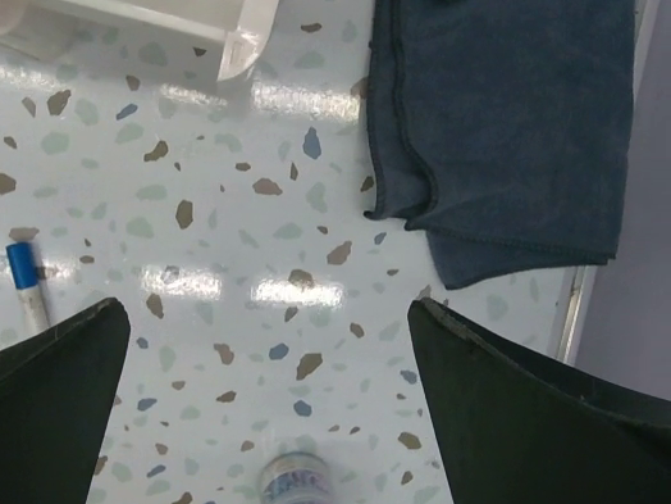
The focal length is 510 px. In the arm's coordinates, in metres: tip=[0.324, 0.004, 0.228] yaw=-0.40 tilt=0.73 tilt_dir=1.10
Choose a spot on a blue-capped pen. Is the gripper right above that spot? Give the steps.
Blue-capped pen: at (24, 278)
Where the gripper would land: (252, 221)
Offset right in the image ~ -0.159 m
Offset up in the image ~ -0.037 m
Image right, in the arm's axes = (cos(yaw), sin(yaw)) = (cos(-0.40), sin(-0.40)) = (0.921, -0.389)
Image up, in the arm's axes = (-sin(yaw), cos(yaw)) = (0.389, 0.921)
Move = offset right * image right + offset up * image up = -0.159 * (0.921, -0.389) + (-0.037) * (0.389, 0.921) = (-0.161, 0.028) m
Target = tip + move = (0.324, 0.004) + (-0.161, 0.028) = (0.163, 0.032) m
Length of the move = sqrt((-0.161)**2 + 0.028**2) = 0.163 m
Lined up (within 0.02 m)? 0.163 >= 0.02, so no
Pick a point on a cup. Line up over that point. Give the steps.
Cup: at (297, 503)
Where the gripper would land: (252, 221)
Offset right in the image ~ 0.029 m
Offset up in the image ~ -0.191 m
Image right, in the arm's axes = (cos(yaw), sin(yaw)) = (cos(-0.40), sin(-0.40)) = (0.921, -0.389)
Image up, in the arm's axes = (-sin(yaw), cos(yaw)) = (0.389, 0.921)
Move = offset right * image right + offset up * image up = 0.029 * (0.921, -0.389) + (-0.191) * (0.389, 0.921) = (-0.048, -0.187) m
Target = tip + move = (0.324, 0.004) + (-0.048, -0.187) = (0.276, -0.183) m
Length of the move = sqrt((-0.048)**2 + (-0.187)**2) = 0.193 m
Lined up to begin with (within 0.02 m)? 0.193 >= 0.02, so no
